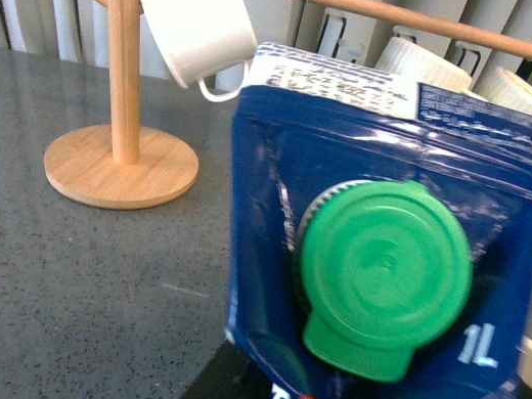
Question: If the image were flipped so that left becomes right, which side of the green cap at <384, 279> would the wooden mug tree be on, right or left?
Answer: right

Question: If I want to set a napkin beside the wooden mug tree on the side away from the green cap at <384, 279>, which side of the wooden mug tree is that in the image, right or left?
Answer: left

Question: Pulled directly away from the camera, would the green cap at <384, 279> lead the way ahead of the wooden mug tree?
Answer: no

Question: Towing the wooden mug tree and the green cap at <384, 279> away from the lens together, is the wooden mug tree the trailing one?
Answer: no

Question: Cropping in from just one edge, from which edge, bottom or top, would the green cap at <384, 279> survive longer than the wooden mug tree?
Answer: top

